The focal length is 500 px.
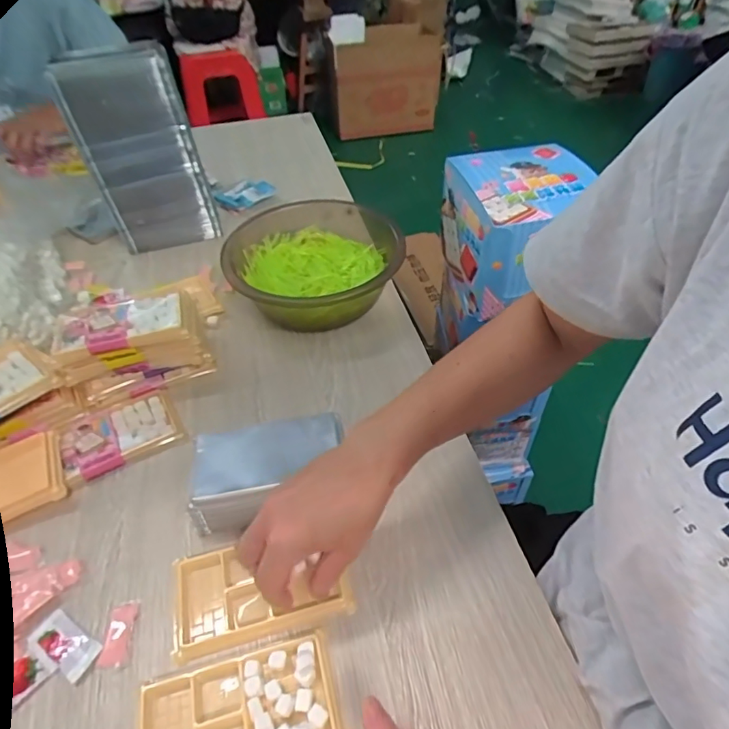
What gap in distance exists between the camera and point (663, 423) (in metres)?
0.220

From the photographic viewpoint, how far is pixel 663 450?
0.705ft

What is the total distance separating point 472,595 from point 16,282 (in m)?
0.616

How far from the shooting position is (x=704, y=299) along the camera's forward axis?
8.31 inches

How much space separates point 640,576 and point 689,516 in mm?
45

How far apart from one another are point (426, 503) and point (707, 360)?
11.39 inches

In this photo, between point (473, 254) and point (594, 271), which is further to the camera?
point (473, 254)

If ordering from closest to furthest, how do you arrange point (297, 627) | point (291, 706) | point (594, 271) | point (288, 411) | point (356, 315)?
point (594, 271)
point (291, 706)
point (297, 627)
point (288, 411)
point (356, 315)

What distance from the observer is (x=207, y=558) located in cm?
42.3

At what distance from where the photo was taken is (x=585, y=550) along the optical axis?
40.2cm

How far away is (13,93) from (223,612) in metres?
1.351

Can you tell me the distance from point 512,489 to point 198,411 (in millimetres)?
613

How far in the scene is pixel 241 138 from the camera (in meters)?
1.183

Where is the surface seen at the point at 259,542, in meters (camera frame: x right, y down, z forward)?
(-0.074, 0.126, 0.353)

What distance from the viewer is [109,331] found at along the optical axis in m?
0.513

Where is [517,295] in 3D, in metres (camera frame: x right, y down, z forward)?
(0.177, -0.081, 0.579)

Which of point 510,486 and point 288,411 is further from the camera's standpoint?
point 510,486

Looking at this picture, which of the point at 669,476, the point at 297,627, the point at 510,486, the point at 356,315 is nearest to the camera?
the point at 669,476

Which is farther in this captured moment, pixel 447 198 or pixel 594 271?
pixel 447 198

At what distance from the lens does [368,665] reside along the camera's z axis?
1.198 feet

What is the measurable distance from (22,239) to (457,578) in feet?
2.429

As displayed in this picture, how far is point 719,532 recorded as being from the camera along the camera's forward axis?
193mm

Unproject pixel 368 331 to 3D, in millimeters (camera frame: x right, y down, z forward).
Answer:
(5, -41, 618)
